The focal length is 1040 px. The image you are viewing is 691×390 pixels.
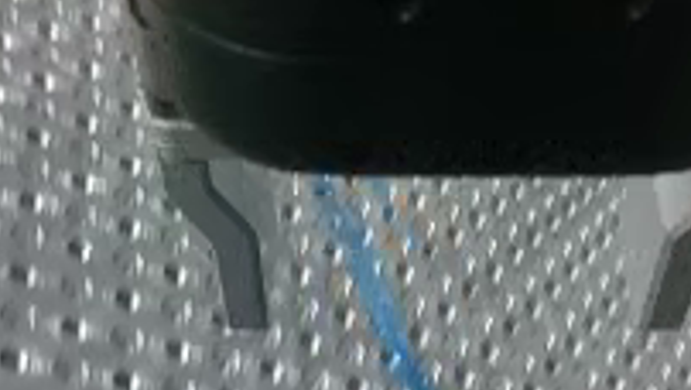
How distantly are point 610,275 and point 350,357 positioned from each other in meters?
0.15

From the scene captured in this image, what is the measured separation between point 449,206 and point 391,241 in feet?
0.14

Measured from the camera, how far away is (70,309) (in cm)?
27.7

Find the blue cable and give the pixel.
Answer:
(419, 378)

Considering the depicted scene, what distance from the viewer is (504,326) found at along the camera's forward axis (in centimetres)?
37.0

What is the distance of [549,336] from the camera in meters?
0.38

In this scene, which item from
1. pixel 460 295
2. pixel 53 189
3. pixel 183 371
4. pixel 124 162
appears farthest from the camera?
pixel 460 295

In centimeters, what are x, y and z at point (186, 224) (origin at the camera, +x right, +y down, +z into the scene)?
(-4.9, 0.9, 32.3)

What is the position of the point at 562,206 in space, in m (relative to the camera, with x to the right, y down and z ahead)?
(0.095, 0.005, 0.450)

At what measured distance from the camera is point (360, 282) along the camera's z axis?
1.130ft

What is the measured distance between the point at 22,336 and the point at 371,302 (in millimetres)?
118

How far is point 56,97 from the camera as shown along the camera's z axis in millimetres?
337

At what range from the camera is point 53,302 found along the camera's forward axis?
0.28 meters

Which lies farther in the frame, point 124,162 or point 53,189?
point 124,162

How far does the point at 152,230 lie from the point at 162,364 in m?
0.05

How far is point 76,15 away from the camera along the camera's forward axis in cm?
37.5

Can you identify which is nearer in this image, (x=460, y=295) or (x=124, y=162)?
(x=124, y=162)

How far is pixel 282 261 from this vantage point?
33.2 cm
